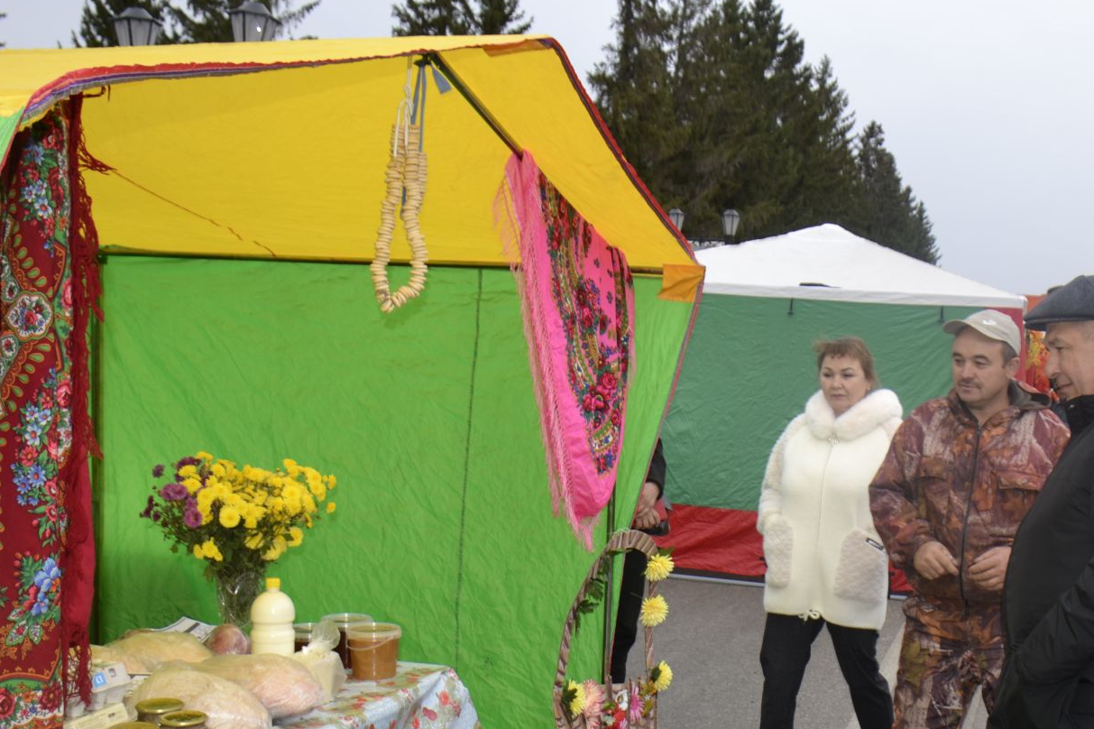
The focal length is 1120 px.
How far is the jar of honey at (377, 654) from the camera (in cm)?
321.1
